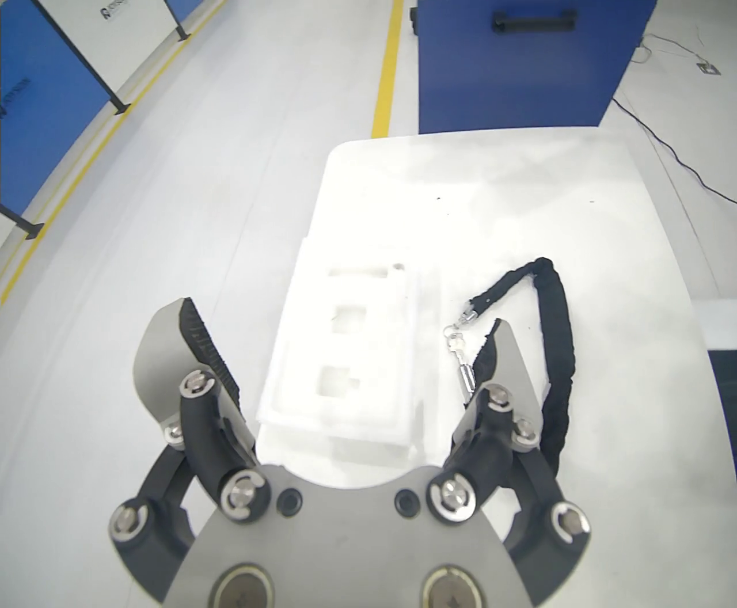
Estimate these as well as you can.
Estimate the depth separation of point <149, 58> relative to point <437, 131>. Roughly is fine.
220 cm
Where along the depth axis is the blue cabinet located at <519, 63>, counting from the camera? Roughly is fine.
50 cm
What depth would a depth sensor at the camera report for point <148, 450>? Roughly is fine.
104 cm
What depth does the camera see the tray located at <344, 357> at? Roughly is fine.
37 cm
